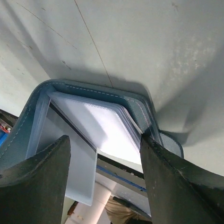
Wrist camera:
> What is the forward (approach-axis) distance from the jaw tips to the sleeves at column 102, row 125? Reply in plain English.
Roughly 0.2 inches ahead of the tips.
